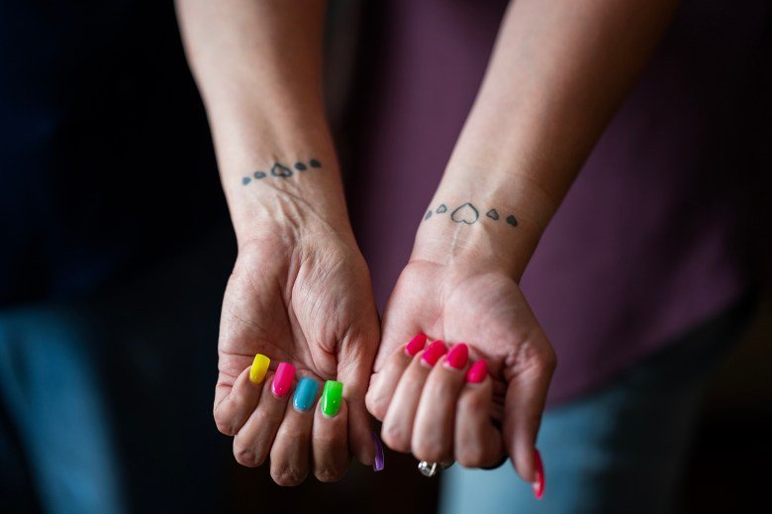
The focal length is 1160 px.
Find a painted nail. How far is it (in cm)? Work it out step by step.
Position in the image: (538, 475)
Edge pixels: (537, 450), (539, 499)
Apparent size = √((539 − 537)² + (499 − 450)²) = 49 px
Real size ≈ 2.1 cm
Distance from the camera = focal length × real size ÷ apparent size = 1160 × 2.1 ÷ 49 = 49.7 cm
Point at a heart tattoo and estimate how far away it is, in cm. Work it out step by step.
Position in the image: (469, 214)
Edge pixels: (427, 211), (517, 219)
Apparent size = √((517 − 427)² + (219 − 211)²) = 90 px
Real size ≈ 4.1 cm
Distance from the camera = focal length × real size ÷ apparent size = 1160 × 4.1 ÷ 90 = 52.8 cm
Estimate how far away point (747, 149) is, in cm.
59.5
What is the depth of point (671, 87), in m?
0.59
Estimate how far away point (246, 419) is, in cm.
50.8
